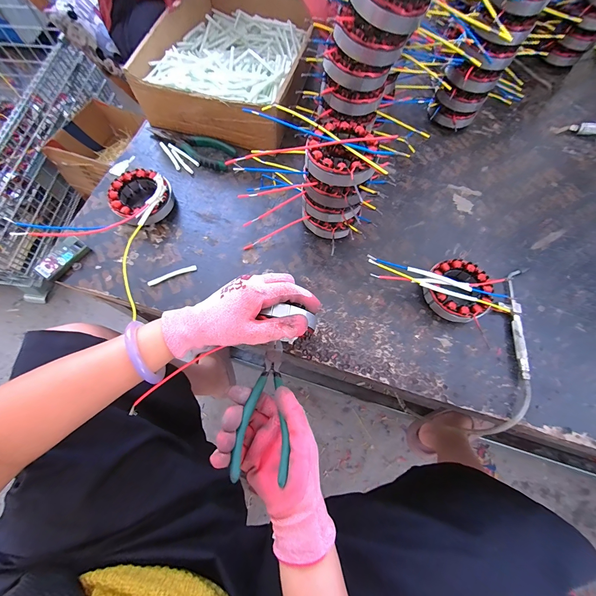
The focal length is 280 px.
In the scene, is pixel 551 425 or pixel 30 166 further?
pixel 30 166

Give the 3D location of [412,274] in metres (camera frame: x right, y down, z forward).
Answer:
(0.153, -0.031, 0.375)

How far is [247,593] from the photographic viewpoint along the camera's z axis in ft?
1.042

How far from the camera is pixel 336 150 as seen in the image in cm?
37.1

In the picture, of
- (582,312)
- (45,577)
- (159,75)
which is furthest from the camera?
(159,75)

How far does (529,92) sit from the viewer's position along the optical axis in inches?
23.02

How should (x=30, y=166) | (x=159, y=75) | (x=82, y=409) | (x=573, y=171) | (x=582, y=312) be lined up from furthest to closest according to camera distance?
(x=30, y=166), (x=573, y=171), (x=159, y=75), (x=582, y=312), (x=82, y=409)

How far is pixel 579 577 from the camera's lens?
29.5cm

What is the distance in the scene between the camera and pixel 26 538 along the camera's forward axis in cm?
31.0

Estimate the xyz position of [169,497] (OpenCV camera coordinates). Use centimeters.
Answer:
(-16.9, 26.3, 37.0)

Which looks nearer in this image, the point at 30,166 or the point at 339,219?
the point at 339,219

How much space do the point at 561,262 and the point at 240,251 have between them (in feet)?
1.625

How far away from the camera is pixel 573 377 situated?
371 mm

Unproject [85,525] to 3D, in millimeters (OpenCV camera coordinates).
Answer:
(-230, 247, 305)

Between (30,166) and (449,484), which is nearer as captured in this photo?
(449,484)

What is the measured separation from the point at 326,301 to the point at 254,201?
0.199m

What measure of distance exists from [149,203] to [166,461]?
35.2 centimetres

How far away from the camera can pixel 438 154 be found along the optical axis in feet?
1.693

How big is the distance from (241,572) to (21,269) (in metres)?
0.975

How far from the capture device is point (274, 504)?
0.864ft

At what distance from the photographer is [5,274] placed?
82.3cm

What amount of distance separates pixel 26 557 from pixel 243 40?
2.777 ft

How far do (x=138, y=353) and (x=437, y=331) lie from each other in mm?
367
